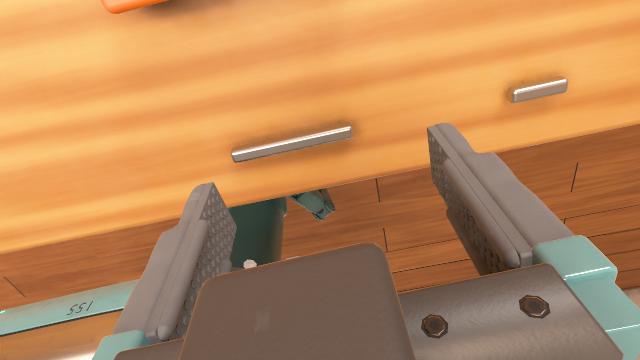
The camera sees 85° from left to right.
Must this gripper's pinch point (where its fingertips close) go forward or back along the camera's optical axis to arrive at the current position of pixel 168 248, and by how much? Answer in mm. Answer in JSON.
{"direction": "back", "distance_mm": 37}

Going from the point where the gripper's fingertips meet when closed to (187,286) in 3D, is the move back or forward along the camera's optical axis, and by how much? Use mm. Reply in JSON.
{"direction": "back", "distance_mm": 49}

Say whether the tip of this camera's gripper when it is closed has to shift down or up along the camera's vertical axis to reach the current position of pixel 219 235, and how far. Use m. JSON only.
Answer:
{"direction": "down", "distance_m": 0.023}

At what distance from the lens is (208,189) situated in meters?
0.150

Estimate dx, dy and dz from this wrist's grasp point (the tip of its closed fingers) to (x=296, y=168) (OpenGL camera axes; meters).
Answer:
(-0.026, 0.012, -0.201)

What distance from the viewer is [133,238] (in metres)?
1.422

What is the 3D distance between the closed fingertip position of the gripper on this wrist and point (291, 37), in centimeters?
17.9

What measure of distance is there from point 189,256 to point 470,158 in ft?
0.329

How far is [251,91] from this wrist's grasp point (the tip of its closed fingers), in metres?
0.186

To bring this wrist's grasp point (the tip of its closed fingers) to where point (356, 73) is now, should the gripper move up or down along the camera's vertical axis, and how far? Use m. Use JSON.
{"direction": "up", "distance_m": 0.095}

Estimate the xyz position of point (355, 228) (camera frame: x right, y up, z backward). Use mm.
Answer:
(147, -201, -1446)

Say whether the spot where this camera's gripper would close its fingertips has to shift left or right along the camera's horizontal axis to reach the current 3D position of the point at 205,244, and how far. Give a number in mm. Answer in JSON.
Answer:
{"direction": "left", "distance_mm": 46}

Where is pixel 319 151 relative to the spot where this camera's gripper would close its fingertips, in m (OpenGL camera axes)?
(-0.003, 0.029, -0.192)

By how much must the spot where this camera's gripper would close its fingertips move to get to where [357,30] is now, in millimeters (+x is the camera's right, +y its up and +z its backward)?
(29, 124, -131)

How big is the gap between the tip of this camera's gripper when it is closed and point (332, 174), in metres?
0.208

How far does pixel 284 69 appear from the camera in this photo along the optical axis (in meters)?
0.304

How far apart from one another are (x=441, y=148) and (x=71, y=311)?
1.035ft

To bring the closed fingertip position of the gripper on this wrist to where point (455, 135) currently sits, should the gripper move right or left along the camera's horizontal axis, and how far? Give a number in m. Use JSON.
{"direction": "right", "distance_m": 0.050}

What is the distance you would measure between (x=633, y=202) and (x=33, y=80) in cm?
192.2

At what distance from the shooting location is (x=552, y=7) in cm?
28.6
